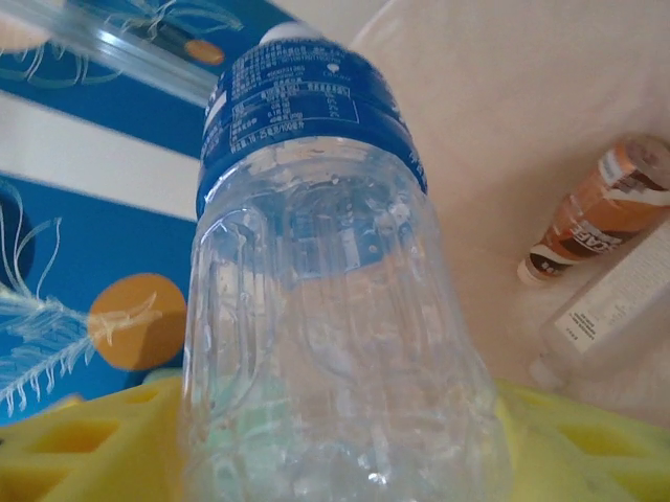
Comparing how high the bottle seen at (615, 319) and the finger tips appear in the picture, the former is higher.
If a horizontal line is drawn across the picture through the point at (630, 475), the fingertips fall above it.
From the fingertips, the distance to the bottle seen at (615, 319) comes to 30.3 centimeters.
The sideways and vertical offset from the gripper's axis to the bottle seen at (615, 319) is 21.1 centimeters to the right and 11.3 centimeters down.
